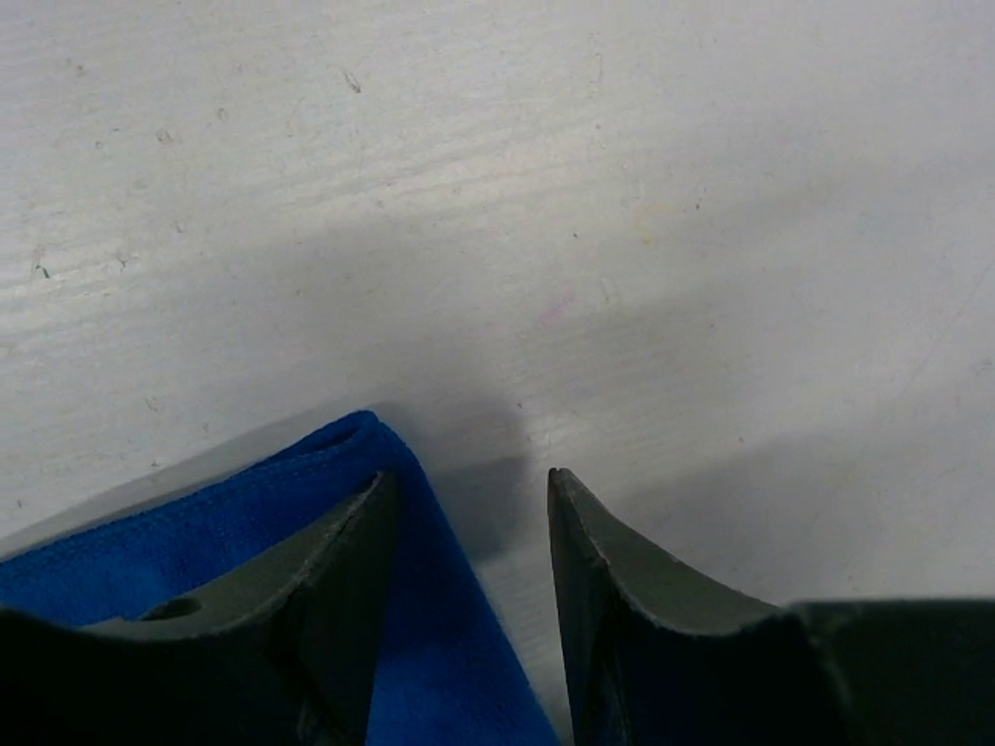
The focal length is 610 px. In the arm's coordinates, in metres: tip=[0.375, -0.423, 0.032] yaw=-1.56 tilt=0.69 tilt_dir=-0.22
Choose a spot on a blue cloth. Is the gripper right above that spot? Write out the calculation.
Blue cloth: at (451, 679)
Where the gripper would land: (465, 459)
Error right in the picture ≈ -0.005 m
Error up in the picture ≈ -0.064 m
Picture right, in the arm's axes = (cos(yaw), sin(yaw)) = (cos(-1.56), sin(-1.56)) = (0.011, -1.000)
Picture up, in the arm's axes = (-sin(yaw), cos(yaw)) = (1.000, 0.011)
Move = error right · picture right + error up · picture up = -0.005 · (0.011, -1.000) + (-0.064) · (1.000, 0.011) = (-0.064, 0.004) m
Target = tip + move = (0.375, -0.423) + (-0.064, 0.004) = (0.311, -0.419) m
Distance to move = √((-0.064)² + 0.004²) = 0.064 m
Lined up (within 0.02 m)? 0.064 ≥ 0.02, so no
